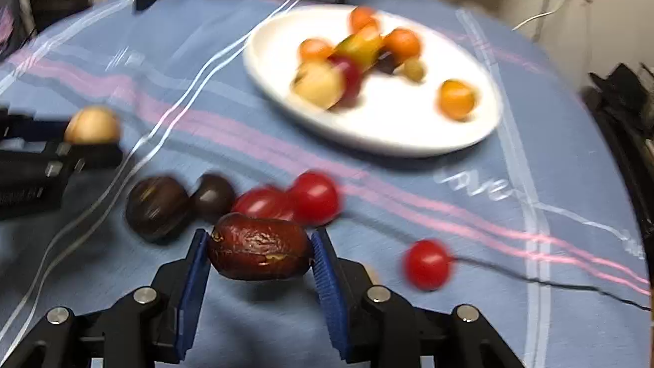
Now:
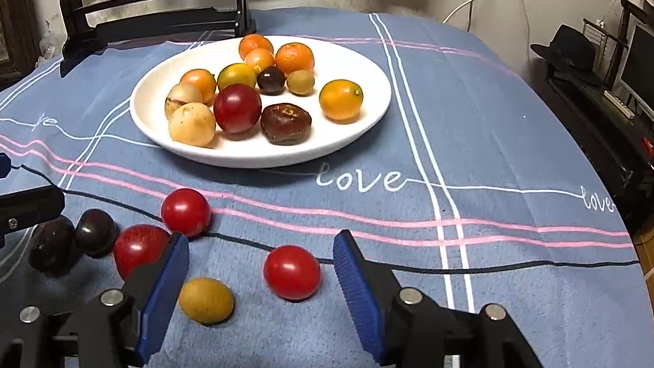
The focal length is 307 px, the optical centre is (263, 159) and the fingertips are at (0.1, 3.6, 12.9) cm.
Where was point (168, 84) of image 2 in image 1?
[276, 41]
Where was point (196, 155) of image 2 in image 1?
[324, 130]
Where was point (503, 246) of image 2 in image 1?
[572, 268]
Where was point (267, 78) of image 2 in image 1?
[382, 59]
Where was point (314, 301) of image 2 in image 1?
[437, 293]
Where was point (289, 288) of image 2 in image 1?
[426, 279]
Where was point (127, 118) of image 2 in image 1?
[231, 70]
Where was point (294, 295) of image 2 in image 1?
[429, 286]
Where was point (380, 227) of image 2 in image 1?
[488, 232]
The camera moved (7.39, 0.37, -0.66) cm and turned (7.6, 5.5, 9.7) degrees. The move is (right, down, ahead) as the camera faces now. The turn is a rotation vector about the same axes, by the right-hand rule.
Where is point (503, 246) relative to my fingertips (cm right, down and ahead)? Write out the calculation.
Same point in image 1: (572, 268)
Lens distortion: too large to triangulate
Depth ≈ 14.4 cm
Right of the camera ≈ 15.2 cm
Down from the camera ≈ 5.5 cm
From the fingertips = (right, down, depth) − fingertips = (15.2, 5.5, 14.4) − (0.1, 3.6, 12.9) = (15.1, 1.9, 1.5) cm
Between the fingers? no
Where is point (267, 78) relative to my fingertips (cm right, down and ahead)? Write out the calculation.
Same point in image 1: (382, 59)
Lens distortion: too large to triangulate
Depth ≈ 30.6 cm
Right of the camera ≈ 0.4 cm
Down from the camera ≈ -8.3 cm
From the fingertips = (right, down, depth) − fingertips = (0.4, -8.3, 30.6) − (0.1, 3.6, 12.9) = (0.3, -11.9, 17.7) cm
Between the fingers? no
